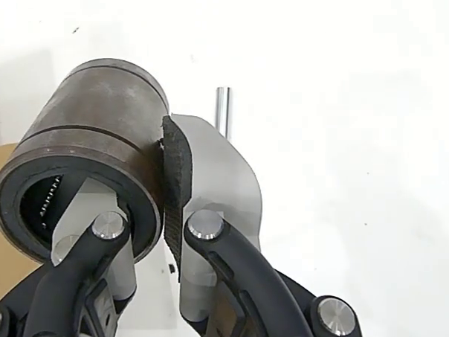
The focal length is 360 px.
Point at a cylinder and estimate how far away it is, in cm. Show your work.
Pixel: (99, 127)
Opposite edges: (9, 156), (162, 164)
Size in pixels = √((162 − 9)² + (164 − 156)²) = 153 px
Physical size ≈ 4.7 cm
Depth = focal length × physical size / size in pixels = 360 × 4.7 / 153 = 11.1 cm
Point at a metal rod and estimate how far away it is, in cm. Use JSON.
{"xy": [224, 106], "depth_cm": 38.7}
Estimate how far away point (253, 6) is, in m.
0.381
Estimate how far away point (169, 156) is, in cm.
11.7
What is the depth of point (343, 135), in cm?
34.9
